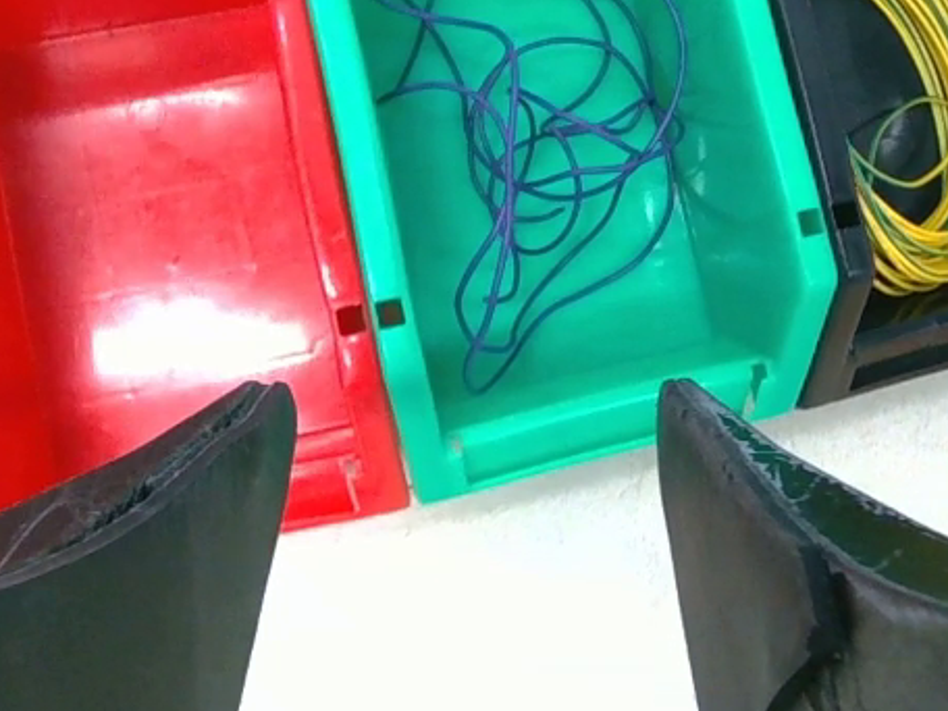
Q1. Is the tool center point of the end effector to the right of the red bin at [40, 159]? Yes or no?
A1. Yes

Q2. Moving 6 cm along the pointing direction, do the gripper's fingertips overshoot the red bin at [40, 159]? Yes or no?
A2. No

